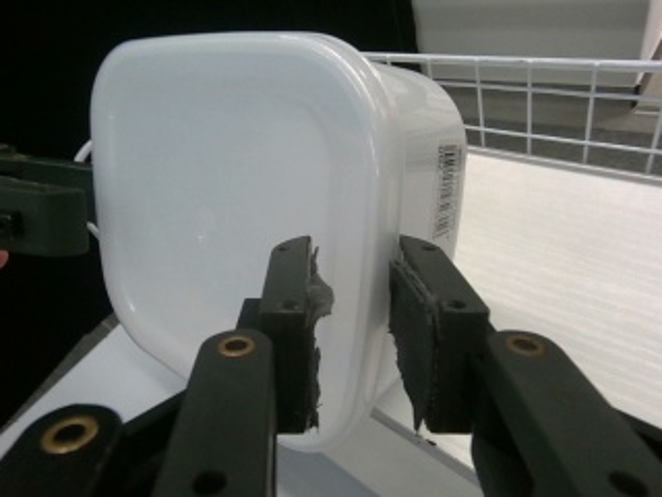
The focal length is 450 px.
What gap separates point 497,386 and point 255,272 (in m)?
0.09

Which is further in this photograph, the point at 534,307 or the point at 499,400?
the point at 534,307

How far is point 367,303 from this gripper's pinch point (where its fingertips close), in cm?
1.4

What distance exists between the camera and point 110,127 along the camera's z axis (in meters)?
0.17

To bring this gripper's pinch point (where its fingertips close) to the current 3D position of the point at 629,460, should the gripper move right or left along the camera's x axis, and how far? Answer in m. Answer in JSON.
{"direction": "right", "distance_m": 0.026}

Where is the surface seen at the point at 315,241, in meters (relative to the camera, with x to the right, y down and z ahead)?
(-0.004, -0.002, 0.110)

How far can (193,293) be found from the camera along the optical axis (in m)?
0.17

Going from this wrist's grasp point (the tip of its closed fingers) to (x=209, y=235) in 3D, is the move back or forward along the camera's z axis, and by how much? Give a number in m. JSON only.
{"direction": "forward", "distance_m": 0.042}

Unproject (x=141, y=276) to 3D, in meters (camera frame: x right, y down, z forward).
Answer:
(-0.077, 0.011, 0.181)

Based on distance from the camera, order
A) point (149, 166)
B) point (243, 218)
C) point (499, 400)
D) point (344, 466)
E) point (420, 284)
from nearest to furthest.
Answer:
point (499, 400)
point (420, 284)
point (243, 218)
point (149, 166)
point (344, 466)

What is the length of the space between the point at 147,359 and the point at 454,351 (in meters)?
0.48

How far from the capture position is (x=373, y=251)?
3.83 inches

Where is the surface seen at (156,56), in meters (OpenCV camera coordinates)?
(-0.058, -0.063, 0.146)

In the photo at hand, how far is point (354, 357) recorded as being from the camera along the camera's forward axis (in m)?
0.10

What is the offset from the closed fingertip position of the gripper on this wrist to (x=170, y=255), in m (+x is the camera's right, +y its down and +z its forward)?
(-0.066, -0.004, 0.057)

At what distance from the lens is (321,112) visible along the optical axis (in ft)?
0.33

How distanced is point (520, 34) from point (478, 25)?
159mm

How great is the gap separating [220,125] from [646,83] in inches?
74.36

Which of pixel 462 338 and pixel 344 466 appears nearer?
pixel 462 338

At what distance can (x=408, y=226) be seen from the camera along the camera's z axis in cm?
12.0

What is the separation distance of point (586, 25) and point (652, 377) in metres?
1.77

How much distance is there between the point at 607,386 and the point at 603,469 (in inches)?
4.77

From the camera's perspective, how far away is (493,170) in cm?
23.5

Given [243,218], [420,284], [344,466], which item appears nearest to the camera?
[420,284]

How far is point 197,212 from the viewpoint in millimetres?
156

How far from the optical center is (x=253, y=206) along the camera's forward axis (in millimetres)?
131
